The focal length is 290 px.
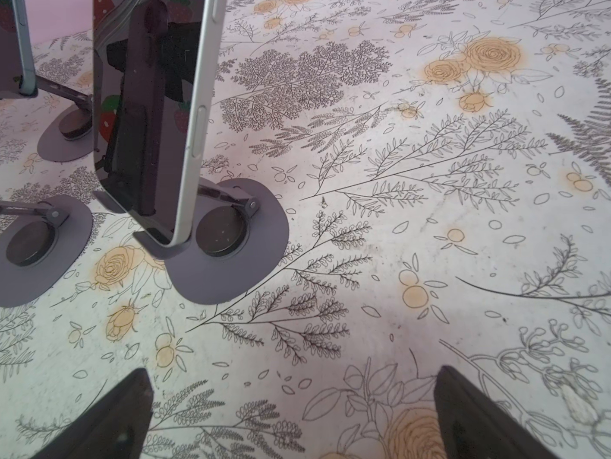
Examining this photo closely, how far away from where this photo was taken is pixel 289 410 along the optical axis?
142 mm

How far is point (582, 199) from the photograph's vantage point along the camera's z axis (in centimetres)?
17.0

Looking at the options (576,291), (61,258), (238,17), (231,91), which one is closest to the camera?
(576,291)

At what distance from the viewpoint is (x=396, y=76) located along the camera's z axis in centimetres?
24.0

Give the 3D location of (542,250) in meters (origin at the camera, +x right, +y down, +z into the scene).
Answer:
(0.125, 0.010, 0.160)

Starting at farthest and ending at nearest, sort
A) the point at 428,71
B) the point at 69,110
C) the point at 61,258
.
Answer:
the point at 69,110
the point at 428,71
the point at 61,258

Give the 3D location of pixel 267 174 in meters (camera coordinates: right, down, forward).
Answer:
(-0.028, -0.038, 0.211)

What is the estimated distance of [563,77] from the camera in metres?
0.214

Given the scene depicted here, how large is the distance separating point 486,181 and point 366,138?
3.19 inches

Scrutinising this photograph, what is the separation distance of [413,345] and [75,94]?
337 millimetres

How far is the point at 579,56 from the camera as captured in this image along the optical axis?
0.221 m

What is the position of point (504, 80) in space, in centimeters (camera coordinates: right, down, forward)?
(14.8, -10.5, 22.1)

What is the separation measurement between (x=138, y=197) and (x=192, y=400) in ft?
0.323

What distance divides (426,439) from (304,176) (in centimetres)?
15.1

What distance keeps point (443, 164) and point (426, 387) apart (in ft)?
0.413

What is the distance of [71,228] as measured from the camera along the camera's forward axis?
21.3 cm

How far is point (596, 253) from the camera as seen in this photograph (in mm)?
156

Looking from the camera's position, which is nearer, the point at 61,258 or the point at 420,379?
the point at 420,379

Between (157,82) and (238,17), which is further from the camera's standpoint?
(238,17)

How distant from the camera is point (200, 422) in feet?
0.473

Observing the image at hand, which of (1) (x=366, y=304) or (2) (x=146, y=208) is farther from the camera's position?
(1) (x=366, y=304)

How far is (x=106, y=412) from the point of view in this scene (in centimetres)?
7.4

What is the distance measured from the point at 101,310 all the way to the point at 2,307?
78mm
